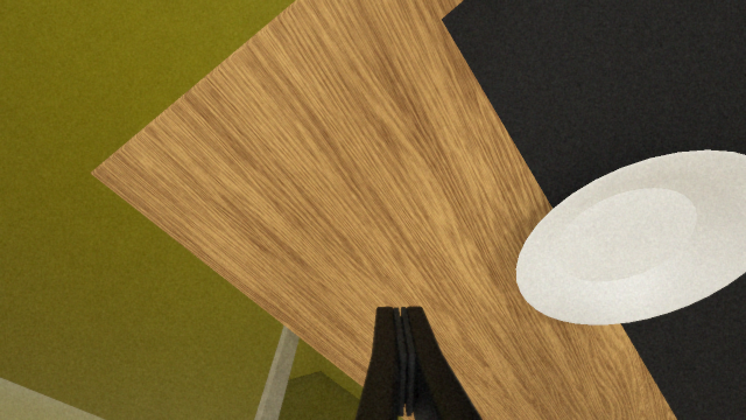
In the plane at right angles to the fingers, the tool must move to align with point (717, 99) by 8 in right and 3 in up.
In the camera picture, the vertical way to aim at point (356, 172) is up.
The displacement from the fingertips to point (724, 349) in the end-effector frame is 15 in right, 6 in down and 7 in forward.
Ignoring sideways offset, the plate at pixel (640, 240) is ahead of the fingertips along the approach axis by 5 in.
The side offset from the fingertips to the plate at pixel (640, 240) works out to 8 in right.
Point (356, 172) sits 9 in from the camera.
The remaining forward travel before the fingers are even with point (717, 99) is 4 in.
